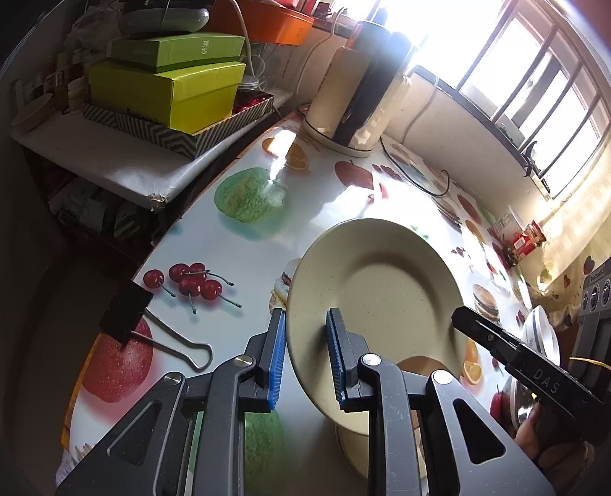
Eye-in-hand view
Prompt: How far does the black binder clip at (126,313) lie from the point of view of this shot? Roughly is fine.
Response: Looks like 0.14 meters.

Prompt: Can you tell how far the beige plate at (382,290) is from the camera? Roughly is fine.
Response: Maybe 0.15 meters.

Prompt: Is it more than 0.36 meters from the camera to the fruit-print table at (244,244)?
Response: no

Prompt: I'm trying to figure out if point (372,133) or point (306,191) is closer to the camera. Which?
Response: That would be point (306,191).

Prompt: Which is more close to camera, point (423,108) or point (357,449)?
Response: Point (357,449), it seems.

